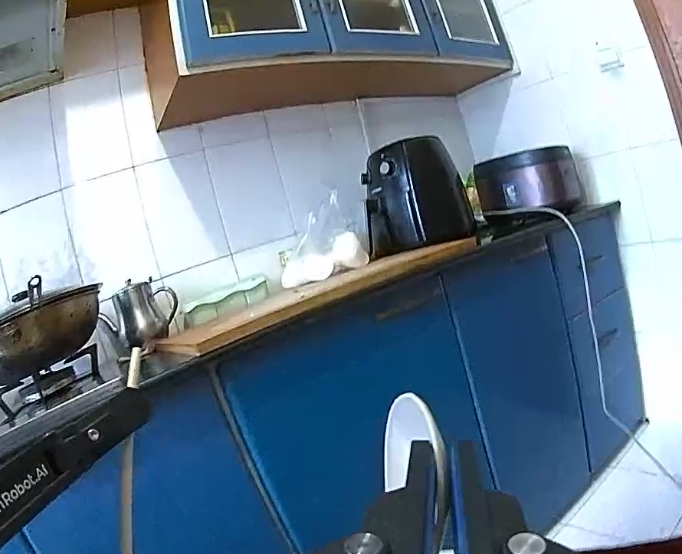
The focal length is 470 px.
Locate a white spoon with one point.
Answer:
[409, 432]

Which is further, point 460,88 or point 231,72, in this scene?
point 460,88

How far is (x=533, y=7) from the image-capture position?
130.7 centimetres

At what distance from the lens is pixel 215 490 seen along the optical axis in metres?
0.642

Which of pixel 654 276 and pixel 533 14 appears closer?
pixel 654 276

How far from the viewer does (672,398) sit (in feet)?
4.041

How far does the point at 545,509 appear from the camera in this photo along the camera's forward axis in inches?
40.02

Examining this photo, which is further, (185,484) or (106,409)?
(185,484)

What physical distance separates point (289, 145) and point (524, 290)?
0.775 m

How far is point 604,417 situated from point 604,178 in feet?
2.471

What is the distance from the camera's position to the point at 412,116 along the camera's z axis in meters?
1.577

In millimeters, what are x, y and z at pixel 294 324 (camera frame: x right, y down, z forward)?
(-73, 73, 734)

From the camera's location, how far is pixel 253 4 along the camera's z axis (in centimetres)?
97.2

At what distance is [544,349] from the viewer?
1.051 meters

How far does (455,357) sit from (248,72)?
30.63 inches

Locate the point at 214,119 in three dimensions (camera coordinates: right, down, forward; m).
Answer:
(-0.362, -0.437, 1.230)

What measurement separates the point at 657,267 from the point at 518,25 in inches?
37.18

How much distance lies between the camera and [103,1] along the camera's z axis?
1029 millimetres
